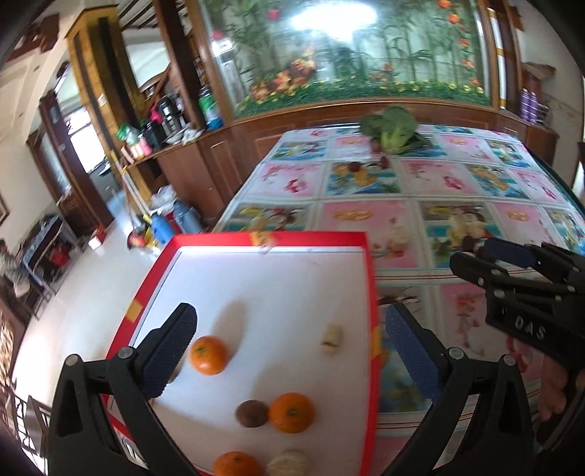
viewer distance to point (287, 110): 114.2 cm
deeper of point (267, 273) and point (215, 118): point (215, 118)
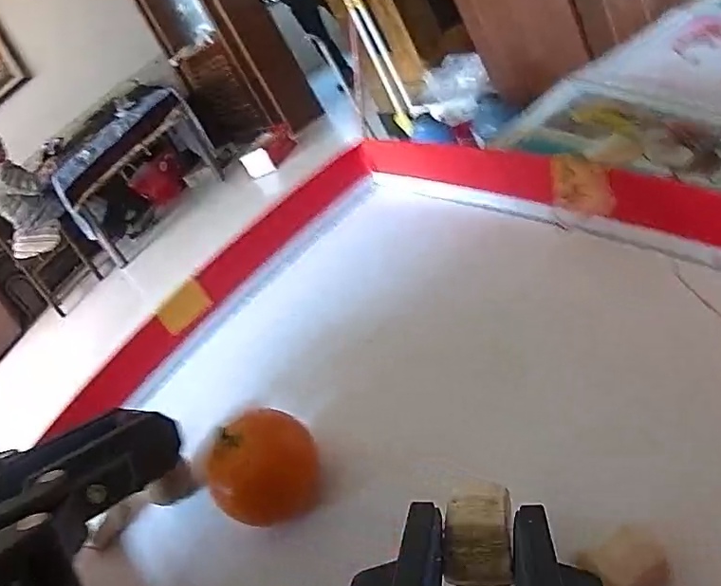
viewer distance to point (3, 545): 9.5 cm
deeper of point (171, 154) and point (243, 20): point (171, 154)
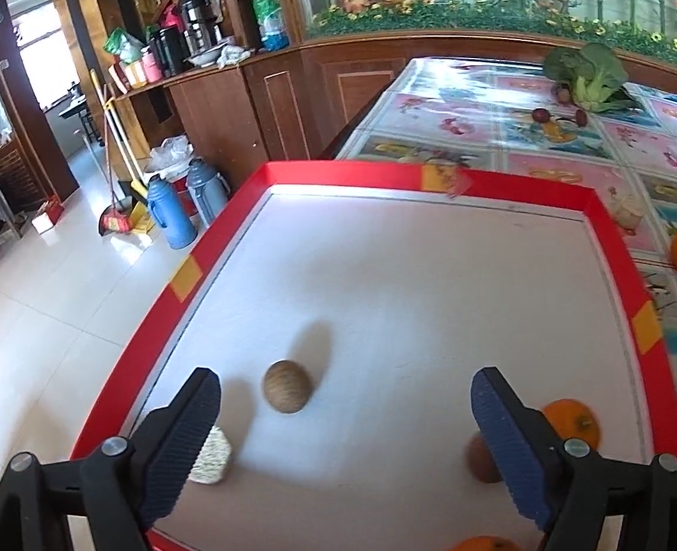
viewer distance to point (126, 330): 126.5 cm
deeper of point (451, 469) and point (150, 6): point (150, 6)
